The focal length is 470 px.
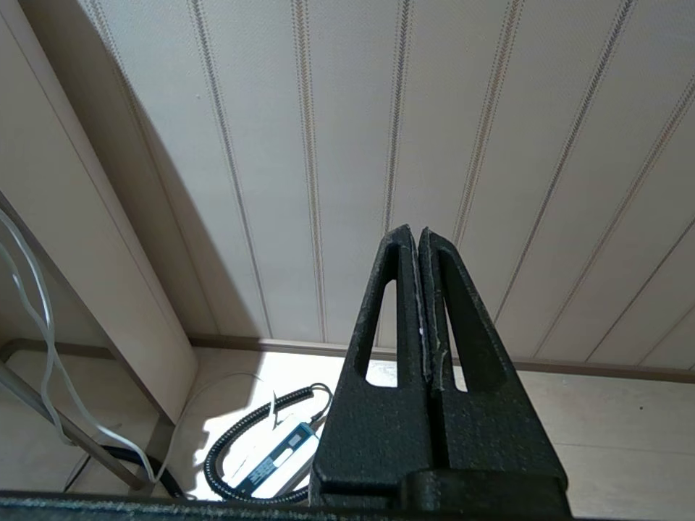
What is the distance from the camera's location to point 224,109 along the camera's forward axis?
533 millimetres

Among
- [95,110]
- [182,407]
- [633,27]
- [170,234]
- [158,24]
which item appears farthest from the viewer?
[182,407]

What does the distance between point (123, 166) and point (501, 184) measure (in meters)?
0.483

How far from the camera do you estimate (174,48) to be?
486 millimetres

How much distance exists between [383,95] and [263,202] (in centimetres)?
22.8

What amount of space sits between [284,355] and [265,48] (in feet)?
1.969

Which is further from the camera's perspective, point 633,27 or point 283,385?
point 283,385

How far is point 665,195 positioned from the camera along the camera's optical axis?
0.546 meters

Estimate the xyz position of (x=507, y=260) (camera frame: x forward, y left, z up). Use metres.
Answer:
(0.661, -0.232, 0.001)

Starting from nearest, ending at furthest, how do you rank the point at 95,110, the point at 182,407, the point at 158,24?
the point at 158,24 < the point at 95,110 < the point at 182,407

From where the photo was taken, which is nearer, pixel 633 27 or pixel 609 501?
pixel 633 27

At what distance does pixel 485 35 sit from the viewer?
434 mm

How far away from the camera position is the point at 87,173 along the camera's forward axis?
0.571 meters

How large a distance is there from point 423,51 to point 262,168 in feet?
0.802

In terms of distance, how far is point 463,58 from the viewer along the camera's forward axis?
452mm

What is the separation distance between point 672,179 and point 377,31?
0.389m

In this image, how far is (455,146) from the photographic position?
0.530 meters

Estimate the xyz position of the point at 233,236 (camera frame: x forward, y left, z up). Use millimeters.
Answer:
(696, 167, 35)

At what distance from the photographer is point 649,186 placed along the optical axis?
539mm

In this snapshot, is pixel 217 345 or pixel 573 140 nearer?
pixel 573 140

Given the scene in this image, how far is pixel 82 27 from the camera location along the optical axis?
48.4cm

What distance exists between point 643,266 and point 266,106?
559mm

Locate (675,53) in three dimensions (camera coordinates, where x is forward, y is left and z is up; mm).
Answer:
(423, -314, 198)
